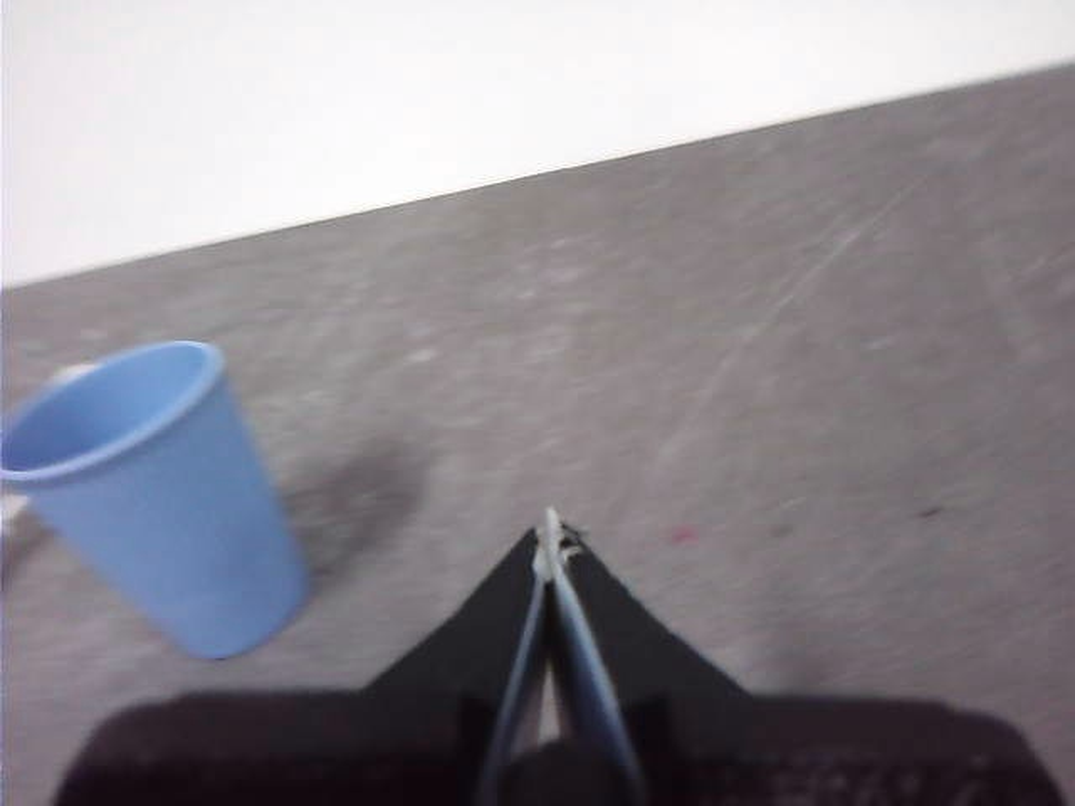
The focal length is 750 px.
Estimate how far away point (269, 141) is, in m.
0.727
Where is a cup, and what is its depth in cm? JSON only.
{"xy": [160, 494], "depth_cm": 24.9}
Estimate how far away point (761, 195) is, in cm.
54.1
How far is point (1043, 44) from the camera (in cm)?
62.4
